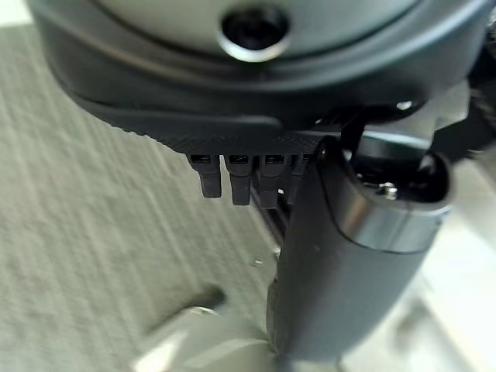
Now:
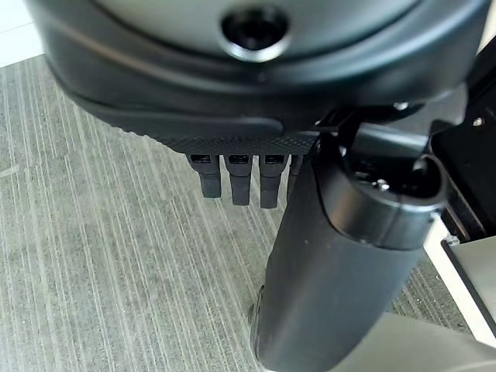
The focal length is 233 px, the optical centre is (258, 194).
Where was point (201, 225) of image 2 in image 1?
[85, 247]
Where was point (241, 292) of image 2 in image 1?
[133, 311]
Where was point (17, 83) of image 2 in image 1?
out of view
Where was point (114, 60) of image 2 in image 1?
on the gripper
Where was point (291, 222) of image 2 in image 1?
on the gripper
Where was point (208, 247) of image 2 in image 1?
[94, 269]
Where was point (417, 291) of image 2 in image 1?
hidden
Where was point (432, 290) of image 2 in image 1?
hidden
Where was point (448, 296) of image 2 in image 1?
hidden
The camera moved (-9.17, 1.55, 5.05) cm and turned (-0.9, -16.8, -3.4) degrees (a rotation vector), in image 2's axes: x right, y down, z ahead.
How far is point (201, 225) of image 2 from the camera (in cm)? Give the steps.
In image 1: (85, 247)
Lens distortion: small
With the camera's turn undone = (85, 247) rotated by (0.9, 16.8, 3.4) degrees = (172, 229)
Parallax in x = 172 − 201 = -29 px
Pixels from centre = 172 − 258 = -86 px
Depth = (focal length × move right − pixels from centre × move ahead) ÷ parallax = (233 × (-9.17) − (-86) × 5.05) ÷ (-29) = (-2136.61 − (-434.3)) ÷ (-29) = -1702.31 ÷ (-29) = 58.7 cm
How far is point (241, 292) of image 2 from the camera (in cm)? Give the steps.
In image 1: (133, 311)
Lens distortion: small
With the camera's turn undone = (133, 311) rotated by (0.9, 16.8, 3.4) degrees = (206, 290)
Parallax in x = 206 − 241 = -35 px
Pixels from centre = 206 − 258 = -52 px
Depth = (focal length × move right − pixels from centre × move ahead) ÷ parallax = (233 × (-9.17) − (-52) × 5.05) ÷ (-35) = (-2136.61 − (-262.6)) ÷ (-35) = -1874.01 ÷ (-35) = 53.5 cm
